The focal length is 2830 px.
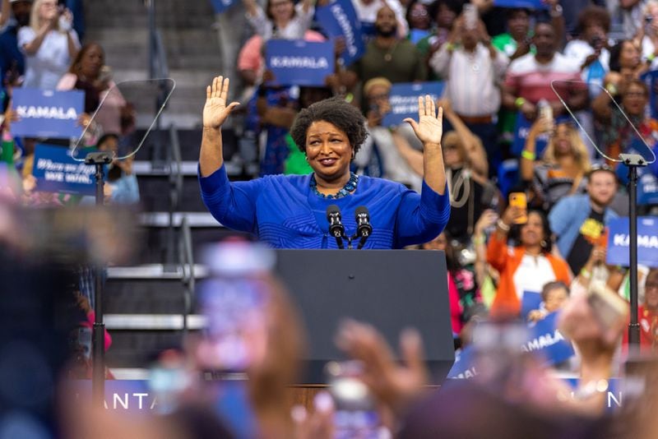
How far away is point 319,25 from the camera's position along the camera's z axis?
21.5 m

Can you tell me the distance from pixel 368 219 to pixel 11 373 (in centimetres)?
526

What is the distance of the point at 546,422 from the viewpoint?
486 cm

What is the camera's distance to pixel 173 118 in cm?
2173

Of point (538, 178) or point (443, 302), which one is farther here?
point (538, 178)

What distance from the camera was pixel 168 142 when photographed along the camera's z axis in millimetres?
20234

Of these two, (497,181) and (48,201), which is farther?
(497,181)

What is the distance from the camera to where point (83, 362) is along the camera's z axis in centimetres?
767

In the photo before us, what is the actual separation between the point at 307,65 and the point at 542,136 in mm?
1678

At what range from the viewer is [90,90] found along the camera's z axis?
61.2 ft

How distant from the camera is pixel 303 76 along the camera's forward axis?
1880 cm

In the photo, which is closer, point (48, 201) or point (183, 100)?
point (48, 201)

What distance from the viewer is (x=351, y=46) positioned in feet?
65.6

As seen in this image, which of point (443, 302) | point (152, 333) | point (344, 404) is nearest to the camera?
point (344, 404)

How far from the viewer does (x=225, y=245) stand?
4.83 m

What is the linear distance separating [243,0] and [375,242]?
10.3m

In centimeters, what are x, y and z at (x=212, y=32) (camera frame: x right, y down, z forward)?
(-96, -154, 2328)

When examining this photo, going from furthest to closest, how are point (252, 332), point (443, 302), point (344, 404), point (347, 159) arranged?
point (347, 159), point (443, 302), point (344, 404), point (252, 332)

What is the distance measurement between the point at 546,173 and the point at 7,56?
394 centimetres

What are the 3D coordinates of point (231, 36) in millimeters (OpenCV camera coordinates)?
(-771, -1447, 22391)

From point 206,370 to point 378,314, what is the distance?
3143mm

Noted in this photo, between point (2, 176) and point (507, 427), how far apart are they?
2089 mm

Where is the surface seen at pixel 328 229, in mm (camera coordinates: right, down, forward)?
(-1, 37, 10289)
